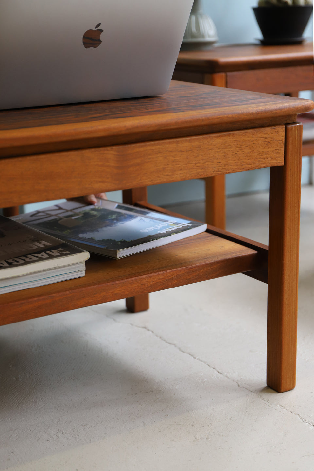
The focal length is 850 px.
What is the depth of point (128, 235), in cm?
133.2
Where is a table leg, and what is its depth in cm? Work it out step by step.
Location: (284, 265)
Opposite edges: (280, 391), (289, 125)
Apparent size = sqrt((289 - 280)**2 + (391 - 125)**2) = 266 px
Actual size ~ 39.0 cm
Distance from the camera = focal length * actual size / apparent size = 850 * 39.0 / 266 = 124.6 cm
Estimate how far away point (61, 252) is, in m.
1.208
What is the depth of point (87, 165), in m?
1.077
